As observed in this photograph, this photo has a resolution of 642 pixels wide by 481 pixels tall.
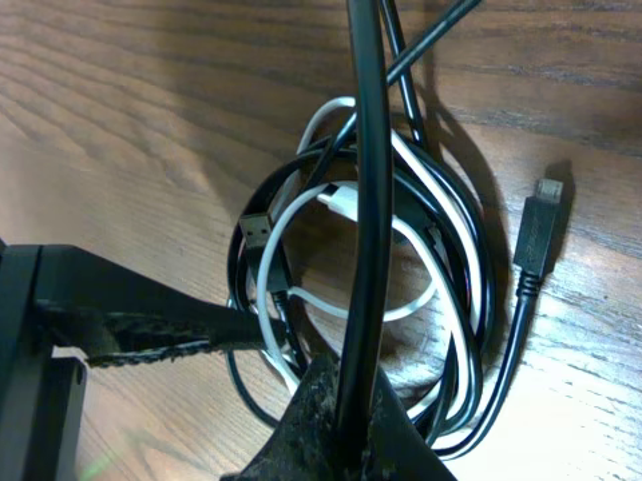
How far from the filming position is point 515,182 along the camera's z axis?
0.421ft

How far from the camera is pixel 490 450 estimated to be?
15.5 cm

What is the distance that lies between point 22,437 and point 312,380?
0.088 meters

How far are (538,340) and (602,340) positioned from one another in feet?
0.058

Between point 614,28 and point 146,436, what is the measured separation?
0.359 m

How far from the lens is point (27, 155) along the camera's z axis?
0.333m

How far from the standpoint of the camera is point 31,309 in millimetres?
122

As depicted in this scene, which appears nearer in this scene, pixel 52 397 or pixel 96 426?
pixel 52 397

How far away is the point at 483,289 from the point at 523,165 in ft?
0.129

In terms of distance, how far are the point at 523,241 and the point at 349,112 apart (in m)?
0.074

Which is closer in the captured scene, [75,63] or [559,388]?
[559,388]

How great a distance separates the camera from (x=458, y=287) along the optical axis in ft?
0.449

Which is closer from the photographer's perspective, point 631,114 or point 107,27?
point 631,114

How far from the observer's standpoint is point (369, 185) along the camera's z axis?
0.070 m

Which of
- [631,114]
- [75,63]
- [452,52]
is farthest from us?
[75,63]

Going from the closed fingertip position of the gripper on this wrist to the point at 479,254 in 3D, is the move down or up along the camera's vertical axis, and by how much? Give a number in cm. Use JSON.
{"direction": "up", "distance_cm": 3.0}

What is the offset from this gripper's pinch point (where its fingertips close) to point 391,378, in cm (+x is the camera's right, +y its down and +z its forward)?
(2.6, 2.1, 7.9)

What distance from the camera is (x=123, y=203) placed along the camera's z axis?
0.871 feet

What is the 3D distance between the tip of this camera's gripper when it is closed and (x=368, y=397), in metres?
0.028

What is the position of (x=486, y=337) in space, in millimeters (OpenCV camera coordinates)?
(53, 31, 137)

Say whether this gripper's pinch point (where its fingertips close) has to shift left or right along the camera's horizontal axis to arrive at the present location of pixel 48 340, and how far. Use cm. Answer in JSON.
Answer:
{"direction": "left", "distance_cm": 8.3}

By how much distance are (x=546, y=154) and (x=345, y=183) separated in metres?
0.066

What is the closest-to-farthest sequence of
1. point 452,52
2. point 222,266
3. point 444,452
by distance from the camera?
point 452,52
point 444,452
point 222,266

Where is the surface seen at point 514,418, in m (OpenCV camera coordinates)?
(0.066, 0.061, 0.146)

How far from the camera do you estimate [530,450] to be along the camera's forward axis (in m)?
0.145

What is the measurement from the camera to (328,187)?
0.156m

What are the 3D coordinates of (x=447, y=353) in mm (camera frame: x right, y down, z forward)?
(42, 37, 142)
